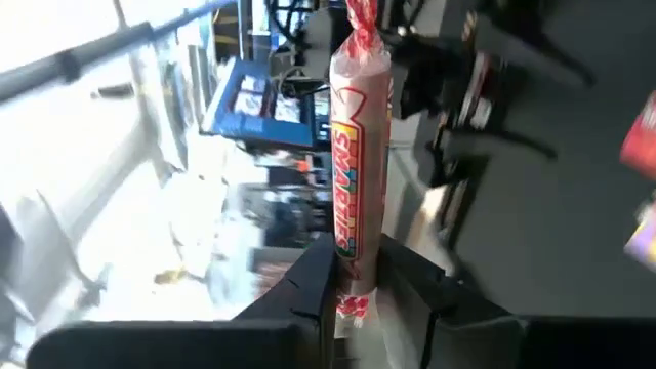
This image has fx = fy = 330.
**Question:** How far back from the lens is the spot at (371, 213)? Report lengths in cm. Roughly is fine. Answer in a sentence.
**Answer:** The estimated depth of the spot at (371, 213) from the camera is 8 cm.

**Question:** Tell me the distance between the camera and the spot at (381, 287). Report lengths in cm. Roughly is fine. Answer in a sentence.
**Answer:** From the viewpoint of this photo, the spot at (381, 287) is 10 cm away.

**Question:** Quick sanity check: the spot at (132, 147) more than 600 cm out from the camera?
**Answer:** No

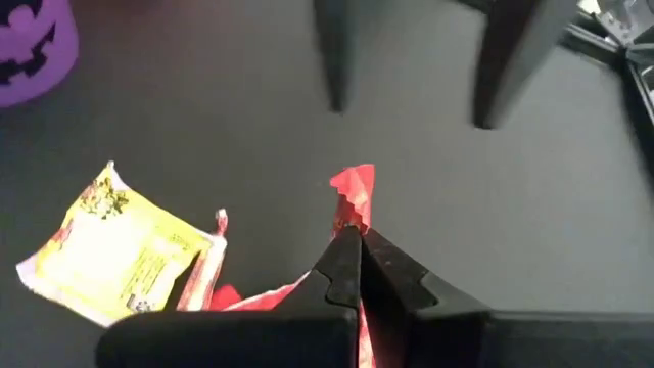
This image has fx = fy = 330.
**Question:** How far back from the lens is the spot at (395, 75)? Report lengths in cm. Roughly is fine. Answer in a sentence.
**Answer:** The estimated depth of the spot at (395, 75) from the camera is 32 cm.

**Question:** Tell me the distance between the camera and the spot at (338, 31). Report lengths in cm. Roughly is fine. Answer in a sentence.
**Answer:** From the viewpoint of this photo, the spot at (338, 31) is 8 cm away.

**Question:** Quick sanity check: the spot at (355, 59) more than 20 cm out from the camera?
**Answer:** Yes

